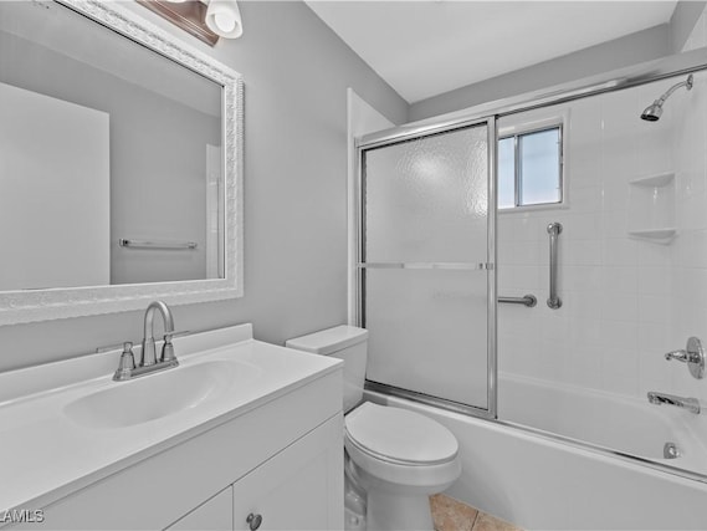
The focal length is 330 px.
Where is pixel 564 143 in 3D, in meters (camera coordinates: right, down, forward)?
(1.37, -0.79, 2.12)

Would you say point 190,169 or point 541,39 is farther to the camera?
point 541,39

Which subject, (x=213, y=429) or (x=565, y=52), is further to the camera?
(x=565, y=52)

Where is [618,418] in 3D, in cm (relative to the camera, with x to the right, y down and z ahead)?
(154, 89, 190)

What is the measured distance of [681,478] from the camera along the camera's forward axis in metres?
1.19

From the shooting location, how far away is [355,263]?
79.4 inches

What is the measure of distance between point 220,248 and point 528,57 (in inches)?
88.9

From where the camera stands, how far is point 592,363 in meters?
2.05

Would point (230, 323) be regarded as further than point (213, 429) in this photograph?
Yes

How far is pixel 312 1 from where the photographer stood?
1.65 m

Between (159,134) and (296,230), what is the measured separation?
2.23 feet

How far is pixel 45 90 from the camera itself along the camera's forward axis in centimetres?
87

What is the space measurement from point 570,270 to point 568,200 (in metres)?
0.45

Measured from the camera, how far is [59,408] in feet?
2.45

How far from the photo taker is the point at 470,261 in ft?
5.40

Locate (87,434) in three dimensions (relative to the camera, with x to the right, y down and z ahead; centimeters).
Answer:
(-51, 32, 63)

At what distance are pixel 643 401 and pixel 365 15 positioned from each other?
264cm

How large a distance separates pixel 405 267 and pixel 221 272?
1.02 metres

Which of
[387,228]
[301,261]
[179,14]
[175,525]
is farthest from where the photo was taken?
[387,228]

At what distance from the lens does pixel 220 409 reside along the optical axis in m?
0.72

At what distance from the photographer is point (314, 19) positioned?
173cm

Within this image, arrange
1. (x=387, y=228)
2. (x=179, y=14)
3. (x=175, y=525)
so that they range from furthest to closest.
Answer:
(x=387, y=228) > (x=179, y=14) > (x=175, y=525)

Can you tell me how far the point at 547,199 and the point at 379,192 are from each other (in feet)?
3.87
